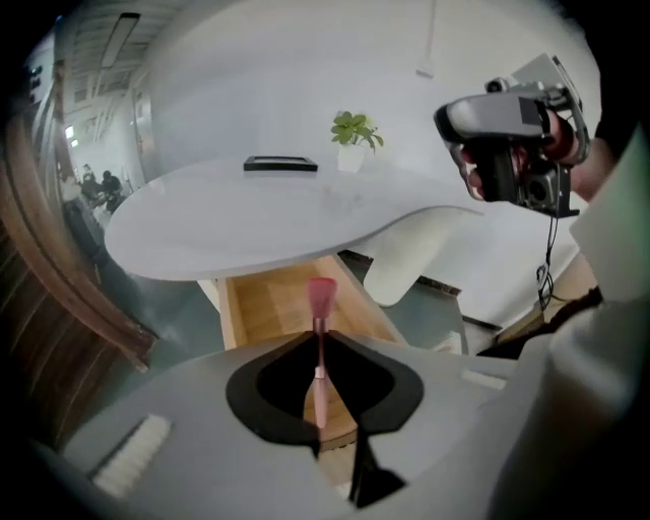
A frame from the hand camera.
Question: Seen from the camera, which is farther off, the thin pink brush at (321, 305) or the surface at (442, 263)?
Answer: The surface at (442, 263)

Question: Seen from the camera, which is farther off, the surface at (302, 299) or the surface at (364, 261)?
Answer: The surface at (364, 261)

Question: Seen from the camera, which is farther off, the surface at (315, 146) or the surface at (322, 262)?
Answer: The surface at (315, 146)

